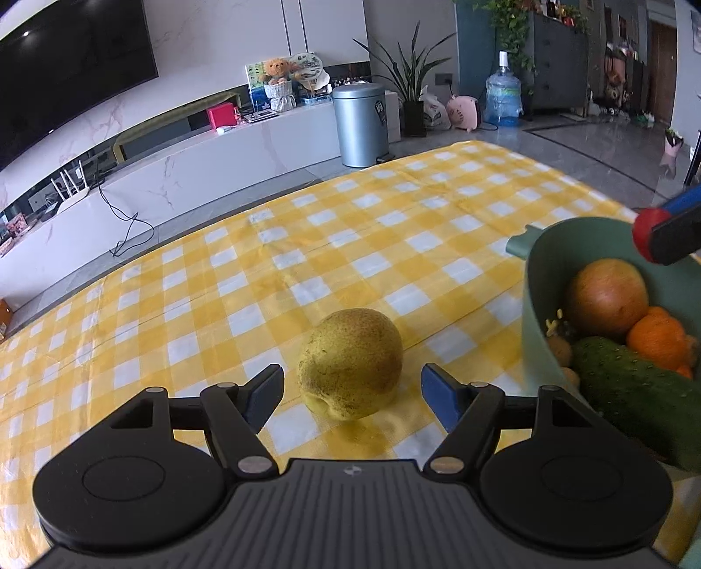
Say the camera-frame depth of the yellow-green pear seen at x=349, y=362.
About 15.9 cm.
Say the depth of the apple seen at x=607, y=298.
About 16.6 cm.
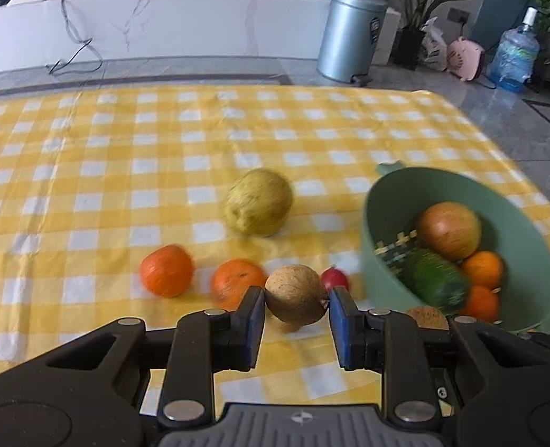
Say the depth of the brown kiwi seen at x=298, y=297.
About 14.4 cm.
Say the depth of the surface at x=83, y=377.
About 6.8 cm.
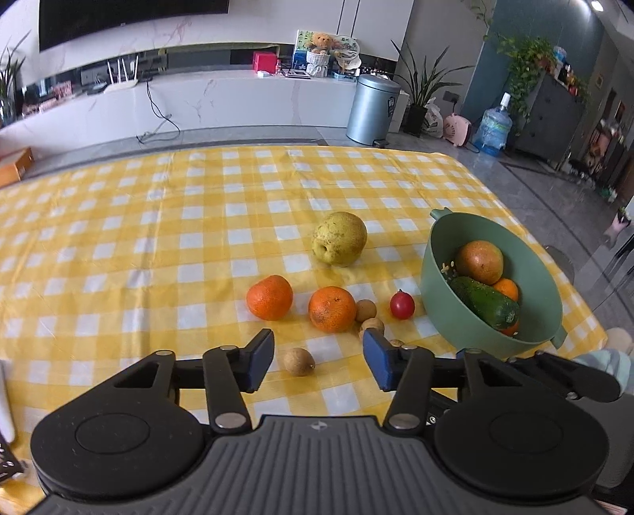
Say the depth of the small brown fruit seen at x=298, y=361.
About 24.0 cm.
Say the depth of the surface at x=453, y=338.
About 27.4 cm.
